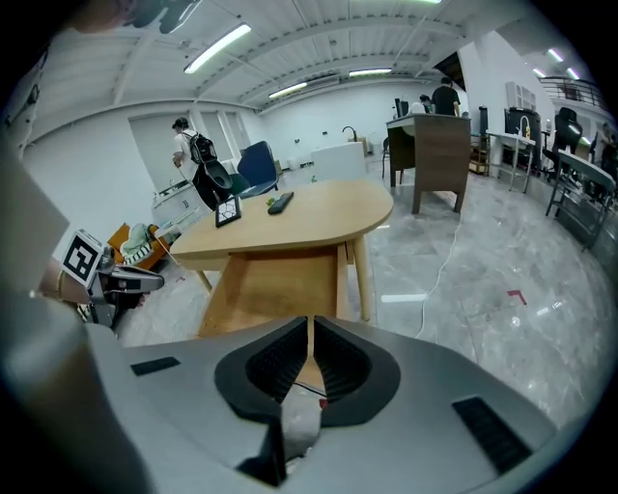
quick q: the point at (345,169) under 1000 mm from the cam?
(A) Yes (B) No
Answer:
(B)
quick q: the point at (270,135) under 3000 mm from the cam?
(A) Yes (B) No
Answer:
(B)
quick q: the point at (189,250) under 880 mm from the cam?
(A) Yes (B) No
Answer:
(A)
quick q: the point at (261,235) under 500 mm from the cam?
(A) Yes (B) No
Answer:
(A)
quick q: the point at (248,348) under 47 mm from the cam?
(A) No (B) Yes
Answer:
(A)
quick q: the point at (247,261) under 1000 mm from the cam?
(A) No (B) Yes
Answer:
(B)
